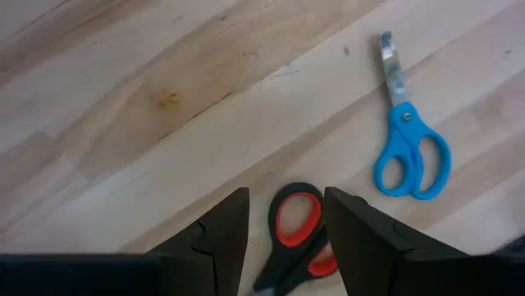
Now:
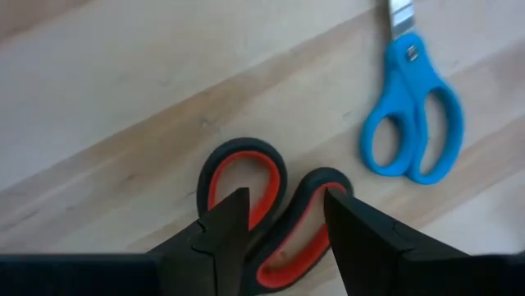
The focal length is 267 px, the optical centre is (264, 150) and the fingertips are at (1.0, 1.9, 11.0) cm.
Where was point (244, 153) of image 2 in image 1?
[296, 194]
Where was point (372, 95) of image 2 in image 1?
[381, 145]
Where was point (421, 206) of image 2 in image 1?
[423, 215]
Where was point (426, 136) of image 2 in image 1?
[423, 167]
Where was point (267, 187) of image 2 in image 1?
[311, 215]
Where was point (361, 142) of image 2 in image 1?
[374, 175]
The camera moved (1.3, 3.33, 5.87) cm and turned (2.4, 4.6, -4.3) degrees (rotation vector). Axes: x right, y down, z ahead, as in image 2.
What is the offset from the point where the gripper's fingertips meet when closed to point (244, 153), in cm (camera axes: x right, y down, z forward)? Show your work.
In image 1: (296, 194)
Lens distortion: small
Corrected for the turn = (296, 194) rotated by (-2.4, -4.6, 4.3) degrees = (271, 207)
Disparity in y = 207 - 153 = 54 px
Pixels from centre = 207 - 150 = 57 px
Depth = (focal length × move down - pixels from centre × move ahead) / disparity = (267 × 3.33 - 57 × 5.87) / 54 = (889.11 - 334.59) / 54 = 554.52 / 54 = 10.3 cm
Right of the camera = (x - centre x) × depth / focal length = (244 - 264) × 10.3 / 267 = -0.8 cm
Down from the camera = (y - centre y) × depth / focal length = (153 - 150) × 10.3 / 267 = 0.1 cm
From the fingertips = (right, down, depth) - fingertips = (-0.8, 0.1, 10.3) - (1.0, 1.9, 11.0) = (-1.8, -1.8, -0.7) cm
Would closing now pinch that exact spot? no
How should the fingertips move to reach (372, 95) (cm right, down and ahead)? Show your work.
In image 1: (381, 145)
Lens distortion: small
Corrected for the turn = (381, 145) rotated by (-2.4, -4.6, 4.3) degrees = (356, 164)
Disparity in y = 164 - 95 = 69 px
Pixels from centre = 164 - 150 = 14 px
Depth = (focal length × move down - pixels from centre × move ahead) / disparity = (267 × 3.33 - 14 × 5.87) / 69 = (889.11 - 82.18) / 69 = 806.93 / 69 = 11.7 cm
Right of the camera = (x - centre x) × depth / focal length = (372 - 264) × 11.7 / 267 = 4.7 cm
Down from the camera = (y - centre y) × depth / focal length = (95 - 150) × 11.7 / 267 = -2.4 cm
From the fingertips = (right, down, depth) - fingertips = (4.7, -2.4, 11.7) - (1.0, 1.9, 11.0) = (3.7, -4.3, 0.7) cm
Would closing now pinch that exact spot? no
